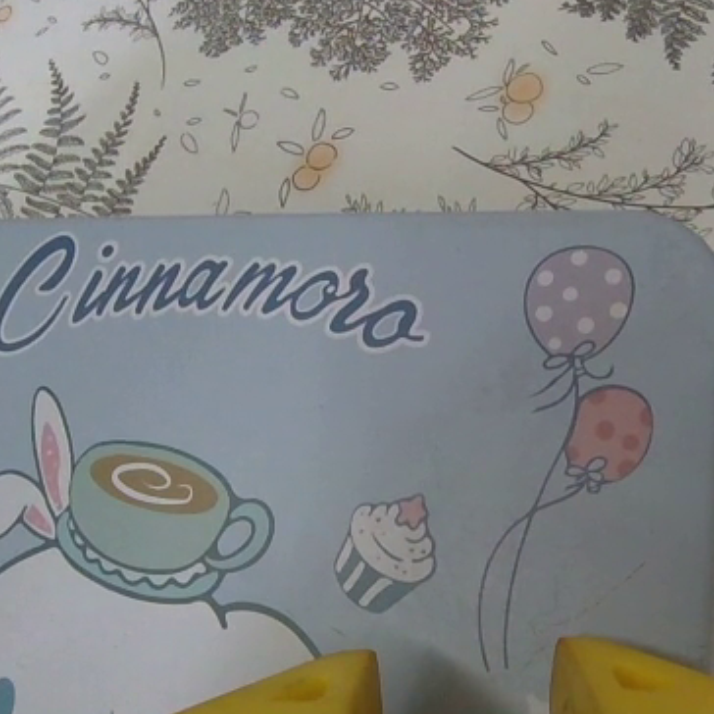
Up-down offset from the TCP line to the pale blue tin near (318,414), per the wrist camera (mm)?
up 21 mm
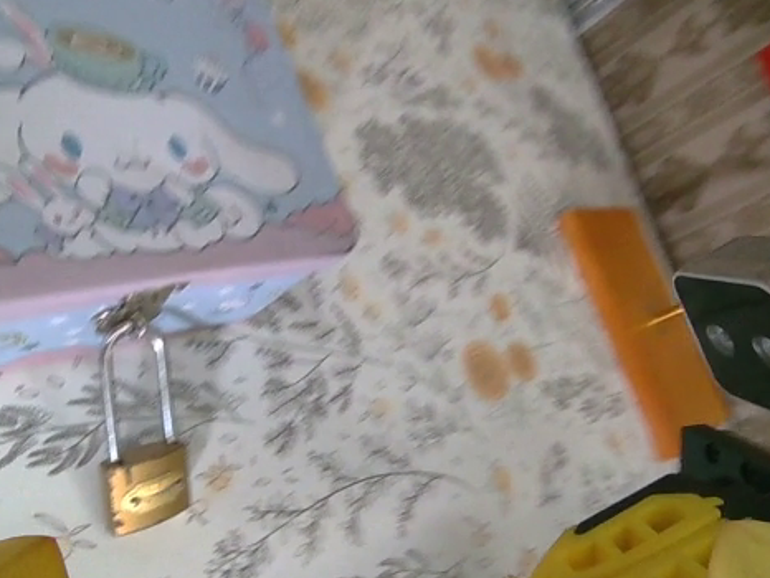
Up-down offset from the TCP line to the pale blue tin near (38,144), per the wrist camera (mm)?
up 39 mm
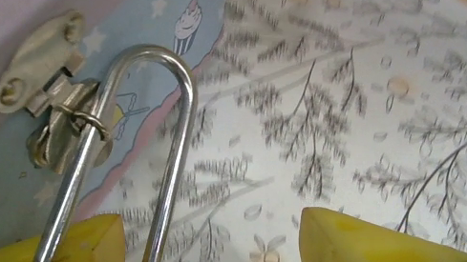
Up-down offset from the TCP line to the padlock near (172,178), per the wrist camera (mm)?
up 9 mm
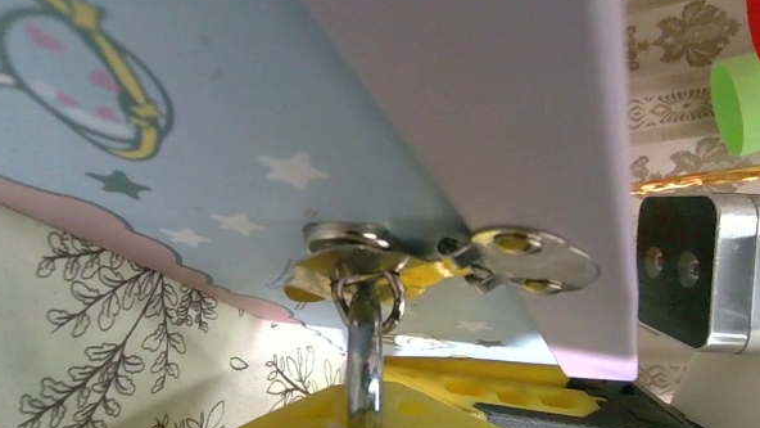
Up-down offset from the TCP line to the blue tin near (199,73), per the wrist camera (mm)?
up 64 mm
